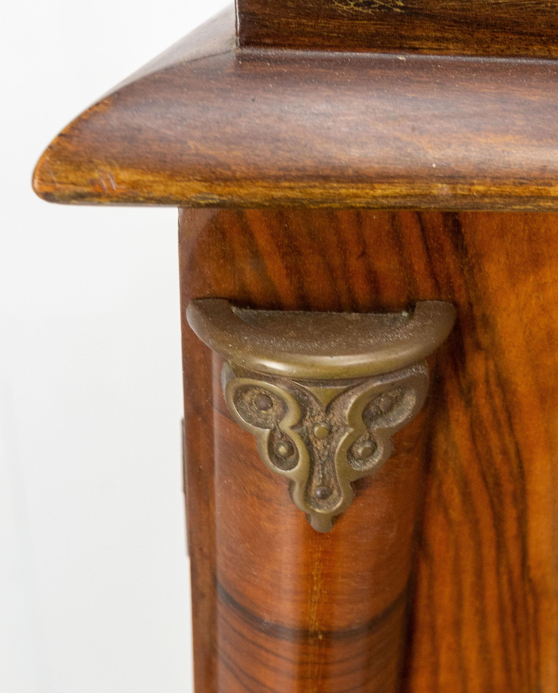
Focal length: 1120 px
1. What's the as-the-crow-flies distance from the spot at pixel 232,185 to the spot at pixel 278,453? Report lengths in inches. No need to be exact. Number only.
2
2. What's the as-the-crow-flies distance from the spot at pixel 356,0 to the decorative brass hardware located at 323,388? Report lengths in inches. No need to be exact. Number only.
3
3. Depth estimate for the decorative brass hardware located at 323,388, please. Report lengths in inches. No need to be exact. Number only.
8
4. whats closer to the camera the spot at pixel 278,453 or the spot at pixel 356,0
spot at pixel 356,0
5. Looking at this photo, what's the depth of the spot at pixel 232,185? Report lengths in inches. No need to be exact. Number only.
7
